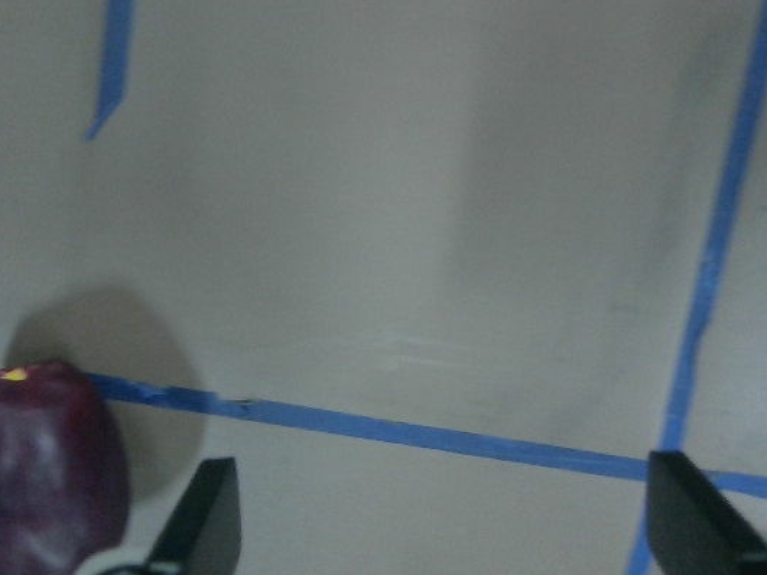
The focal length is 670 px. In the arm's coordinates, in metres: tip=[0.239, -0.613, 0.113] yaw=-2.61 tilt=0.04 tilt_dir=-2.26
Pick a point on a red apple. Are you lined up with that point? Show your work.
Red apple: pixel (25, 458)
Spot straight below the gripper: (409, 343)
Offset right in the image ≈ -0.132 m
Offset up in the image ≈ -0.023 m
Image right, in the arm's axes = (cos(yaw), sin(yaw)) = (cos(-2.61), sin(-2.61)) = (-0.862, -0.507)
Image up, in the arm's axes = (-sin(yaw), cos(yaw)) = (0.507, -0.862)
Move = offset right × image right + offset up × image up = -0.132 × (-0.862, -0.507) + (-0.023) × (0.507, -0.862) = (0.102, 0.087) m
Target = tip + move = (0.239, -0.613) + (0.102, 0.087) = (0.341, -0.526) m
Distance to move = √(0.102² + 0.087²) = 0.134 m
Lined up (within 0.02 m)? 0.134 ≥ 0.02, so no
